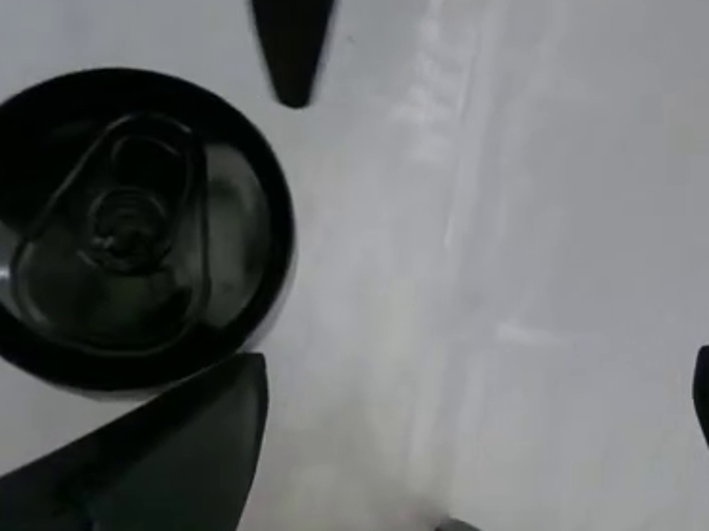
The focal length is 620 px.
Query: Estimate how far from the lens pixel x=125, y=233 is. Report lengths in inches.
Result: 4.2in
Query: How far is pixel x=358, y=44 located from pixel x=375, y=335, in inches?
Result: 5.4in
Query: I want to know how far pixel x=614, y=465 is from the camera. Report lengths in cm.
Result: 27.7cm
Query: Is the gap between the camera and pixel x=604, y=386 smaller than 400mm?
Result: Yep
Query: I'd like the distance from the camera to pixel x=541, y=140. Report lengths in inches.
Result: 12.0in
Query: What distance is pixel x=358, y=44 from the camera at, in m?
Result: 0.298m
